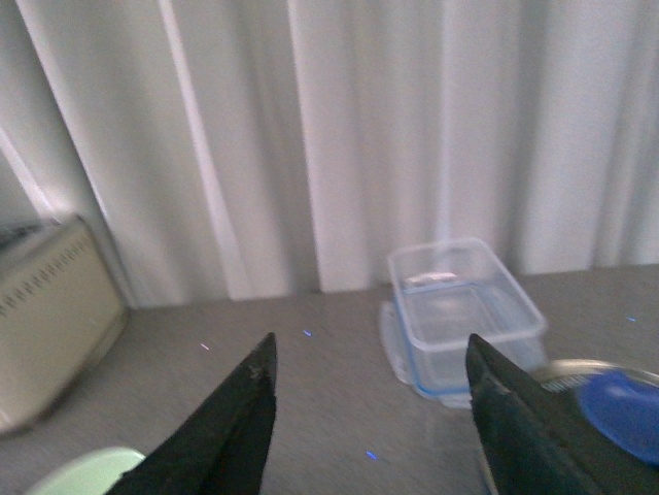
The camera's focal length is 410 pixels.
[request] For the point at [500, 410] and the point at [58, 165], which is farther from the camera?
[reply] The point at [58, 165]
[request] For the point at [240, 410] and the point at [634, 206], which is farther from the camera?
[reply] The point at [634, 206]
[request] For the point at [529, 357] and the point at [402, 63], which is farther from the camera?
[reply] The point at [402, 63]
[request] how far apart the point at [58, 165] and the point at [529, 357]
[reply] Around 617 millimetres
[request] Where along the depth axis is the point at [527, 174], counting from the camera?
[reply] Around 549 millimetres
